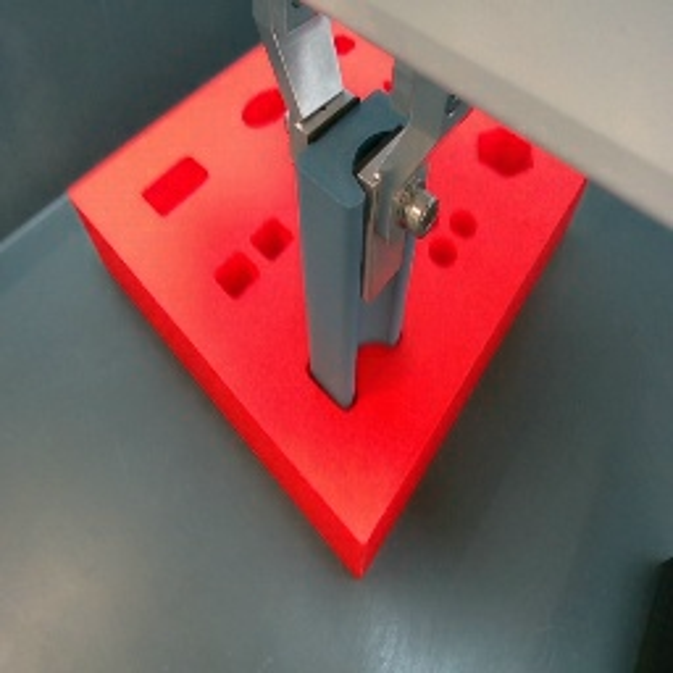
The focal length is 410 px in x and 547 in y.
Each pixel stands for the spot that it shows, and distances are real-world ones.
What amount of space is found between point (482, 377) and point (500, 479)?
4.5cm

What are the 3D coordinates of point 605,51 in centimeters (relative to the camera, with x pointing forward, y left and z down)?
(5.8, -3.9, -3.0)

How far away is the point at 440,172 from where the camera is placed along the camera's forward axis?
23.6 cm

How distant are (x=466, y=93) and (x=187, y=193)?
22.2 cm

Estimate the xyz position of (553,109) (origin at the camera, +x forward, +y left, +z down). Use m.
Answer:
(0.063, -0.035, -0.026)

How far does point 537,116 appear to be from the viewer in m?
0.065

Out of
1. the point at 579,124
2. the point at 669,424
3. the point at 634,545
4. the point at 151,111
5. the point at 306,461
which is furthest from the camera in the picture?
the point at 151,111

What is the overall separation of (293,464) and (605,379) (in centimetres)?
18.5

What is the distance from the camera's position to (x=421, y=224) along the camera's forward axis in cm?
11.9

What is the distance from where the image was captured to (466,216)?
22.2 centimetres

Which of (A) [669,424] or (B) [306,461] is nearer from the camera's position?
(B) [306,461]

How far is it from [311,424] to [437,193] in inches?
4.94

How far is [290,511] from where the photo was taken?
0.665 ft

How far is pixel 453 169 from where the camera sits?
9.32 inches

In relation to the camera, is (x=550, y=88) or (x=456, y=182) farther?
(x=456, y=182)

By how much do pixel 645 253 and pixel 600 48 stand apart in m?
0.274

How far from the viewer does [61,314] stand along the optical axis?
262mm

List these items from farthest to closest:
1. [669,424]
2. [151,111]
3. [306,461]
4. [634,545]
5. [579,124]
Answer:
[151,111]
[669,424]
[634,545]
[306,461]
[579,124]

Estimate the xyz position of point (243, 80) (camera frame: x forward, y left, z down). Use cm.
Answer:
(28.4, 6.0, -13.4)

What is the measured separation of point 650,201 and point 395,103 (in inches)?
3.10

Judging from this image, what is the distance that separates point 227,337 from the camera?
0.189 metres

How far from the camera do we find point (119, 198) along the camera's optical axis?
0.767ft
